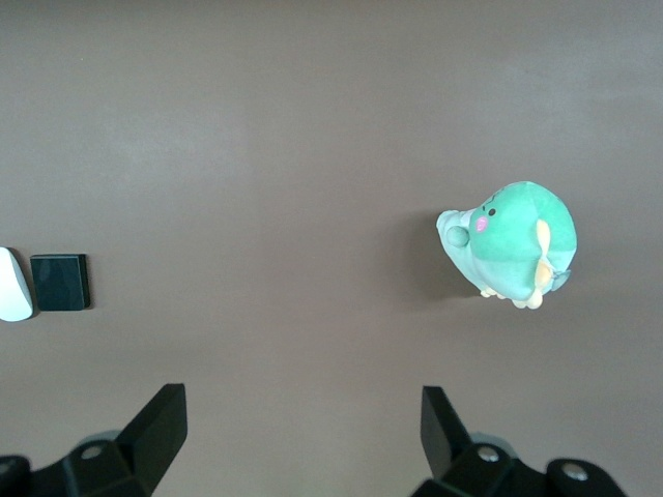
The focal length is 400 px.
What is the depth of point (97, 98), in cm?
55.4
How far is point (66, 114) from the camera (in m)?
0.559
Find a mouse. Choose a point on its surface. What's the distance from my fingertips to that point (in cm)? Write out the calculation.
Where the fingertips would meet: pixel (307, 396), depth ≈ 16.4 cm
Mouse: pixel (15, 294), depth ≈ 58.9 cm
Ahead = object depth − fingertip depth = 58.9 − 16.4 = 42.5 cm
Right of the fingertips ≈ -46.2 cm
Down from the fingertips ≈ 0.6 cm
Total distance = √(ahead² + right² + down²) = √(42.5² + (-46.2)² + 0.6²) = 62.8 cm
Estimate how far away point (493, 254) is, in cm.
40.9
